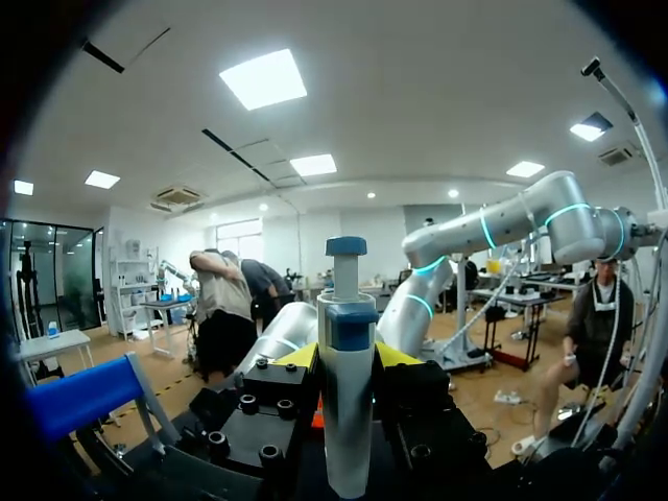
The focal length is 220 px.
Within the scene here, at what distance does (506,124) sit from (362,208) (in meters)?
3.926

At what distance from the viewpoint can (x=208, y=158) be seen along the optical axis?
2.261m

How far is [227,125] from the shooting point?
1753 mm

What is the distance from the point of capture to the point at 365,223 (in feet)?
17.475

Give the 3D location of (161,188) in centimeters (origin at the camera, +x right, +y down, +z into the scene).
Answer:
(-309.2, -123.2, 262.7)

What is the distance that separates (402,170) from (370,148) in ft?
3.306

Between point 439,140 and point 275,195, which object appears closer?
point 439,140

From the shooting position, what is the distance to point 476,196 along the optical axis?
14.622ft

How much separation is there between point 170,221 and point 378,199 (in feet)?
16.500

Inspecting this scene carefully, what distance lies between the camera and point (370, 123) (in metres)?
2.117

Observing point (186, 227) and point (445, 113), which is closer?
point (445, 113)

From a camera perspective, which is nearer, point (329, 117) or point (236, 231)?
point (329, 117)

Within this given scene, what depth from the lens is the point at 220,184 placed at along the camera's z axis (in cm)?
319.7

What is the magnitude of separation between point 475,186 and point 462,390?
12.719ft

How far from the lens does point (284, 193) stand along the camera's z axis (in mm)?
3903

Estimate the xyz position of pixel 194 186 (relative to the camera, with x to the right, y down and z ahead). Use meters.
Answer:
(-2.555, -1.280, 2.988)

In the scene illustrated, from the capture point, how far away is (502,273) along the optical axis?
3520 mm
